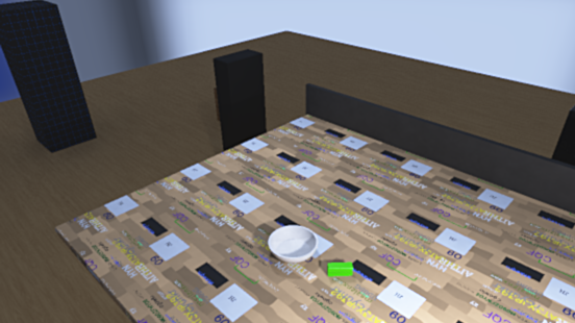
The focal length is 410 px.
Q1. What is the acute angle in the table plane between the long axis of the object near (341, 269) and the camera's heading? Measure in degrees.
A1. 89

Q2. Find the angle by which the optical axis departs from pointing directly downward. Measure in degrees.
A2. 60

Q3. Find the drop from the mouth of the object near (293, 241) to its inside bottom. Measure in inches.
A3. 1.1

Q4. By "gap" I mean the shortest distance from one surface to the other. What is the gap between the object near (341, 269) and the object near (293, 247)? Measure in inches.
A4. 1.7

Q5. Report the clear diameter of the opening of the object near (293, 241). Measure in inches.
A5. 4.6

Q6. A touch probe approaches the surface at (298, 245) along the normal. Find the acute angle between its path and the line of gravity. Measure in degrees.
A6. 1

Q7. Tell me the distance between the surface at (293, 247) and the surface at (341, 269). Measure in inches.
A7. 5.8

